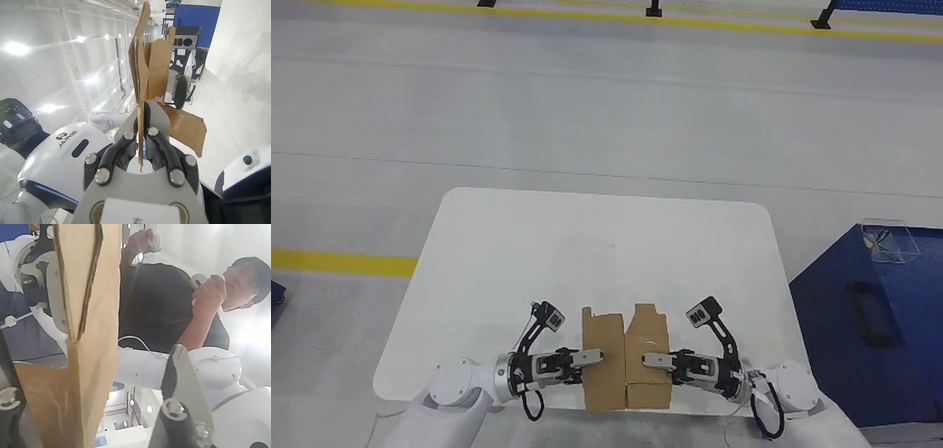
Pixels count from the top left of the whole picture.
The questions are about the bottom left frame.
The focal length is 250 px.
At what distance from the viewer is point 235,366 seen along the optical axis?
549 millimetres

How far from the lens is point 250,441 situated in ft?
1.16

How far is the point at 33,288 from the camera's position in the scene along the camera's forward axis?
0.752 ft

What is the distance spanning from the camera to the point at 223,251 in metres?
5.53

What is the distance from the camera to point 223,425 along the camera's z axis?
1.266 ft

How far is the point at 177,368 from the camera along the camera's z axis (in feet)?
0.37

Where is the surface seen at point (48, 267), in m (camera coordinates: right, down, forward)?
(-0.082, -0.066, 0.229)

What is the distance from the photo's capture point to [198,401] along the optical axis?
0.319ft

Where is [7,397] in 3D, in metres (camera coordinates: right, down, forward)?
(-0.043, 0.021, 0.077)

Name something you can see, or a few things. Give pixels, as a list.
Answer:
- thin carton panel (86, 284)

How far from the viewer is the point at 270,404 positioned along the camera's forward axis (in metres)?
0.41
